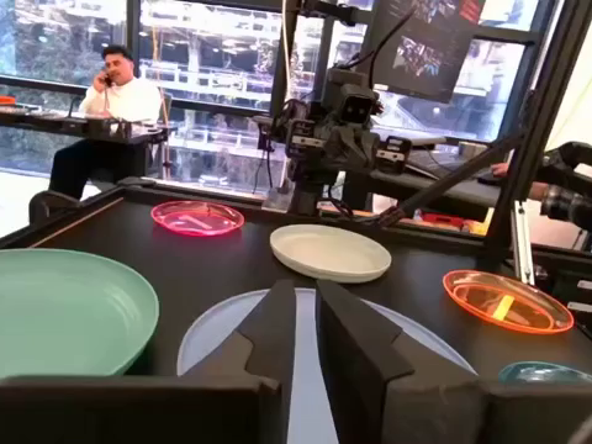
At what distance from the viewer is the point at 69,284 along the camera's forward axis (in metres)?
0.406

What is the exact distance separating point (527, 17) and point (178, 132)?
292.3 cm

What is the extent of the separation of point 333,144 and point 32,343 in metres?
0.442

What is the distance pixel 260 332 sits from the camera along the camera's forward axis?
7.2 cm

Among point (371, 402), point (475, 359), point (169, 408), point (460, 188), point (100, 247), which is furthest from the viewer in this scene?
point (460, 188)

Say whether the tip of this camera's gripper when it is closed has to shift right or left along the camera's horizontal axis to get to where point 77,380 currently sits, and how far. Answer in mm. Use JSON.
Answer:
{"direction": "left", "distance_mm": 21}

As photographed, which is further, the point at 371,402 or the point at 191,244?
the point at 191,244

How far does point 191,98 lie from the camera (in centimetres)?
333.9

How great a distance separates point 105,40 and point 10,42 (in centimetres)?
79.1

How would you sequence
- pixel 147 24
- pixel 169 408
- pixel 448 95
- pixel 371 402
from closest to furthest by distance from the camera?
1. pixel 169 408
2. pixel 371 402
3. pixel 448 95
4. pixel 147 24

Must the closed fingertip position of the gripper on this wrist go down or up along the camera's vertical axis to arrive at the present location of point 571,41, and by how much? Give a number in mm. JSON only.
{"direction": "up", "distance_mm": 300}

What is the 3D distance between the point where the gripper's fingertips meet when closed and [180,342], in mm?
297

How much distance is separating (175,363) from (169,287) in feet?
0.442

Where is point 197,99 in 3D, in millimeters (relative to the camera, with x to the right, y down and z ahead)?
(-839, -1044, 3345)

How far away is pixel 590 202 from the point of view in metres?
0.859

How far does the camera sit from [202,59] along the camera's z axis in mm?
3253

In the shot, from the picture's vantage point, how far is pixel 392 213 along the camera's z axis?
2.479ft

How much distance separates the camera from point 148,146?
2343 mm

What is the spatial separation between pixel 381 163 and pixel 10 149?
3618mm

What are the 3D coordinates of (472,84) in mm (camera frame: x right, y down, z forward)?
(1468, -1148, 3447)

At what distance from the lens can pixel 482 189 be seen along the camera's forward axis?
1055 mm

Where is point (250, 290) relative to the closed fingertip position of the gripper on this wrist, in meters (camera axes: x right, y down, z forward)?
(-0.057, 0.064, 0.375)

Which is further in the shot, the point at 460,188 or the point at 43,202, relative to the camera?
the point at 460,188

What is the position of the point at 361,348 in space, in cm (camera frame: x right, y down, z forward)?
(1.1, 2.1, 6.8)

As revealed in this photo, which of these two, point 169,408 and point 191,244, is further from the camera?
point 191,244

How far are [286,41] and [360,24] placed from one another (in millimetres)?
276

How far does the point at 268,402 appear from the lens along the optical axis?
38 mm
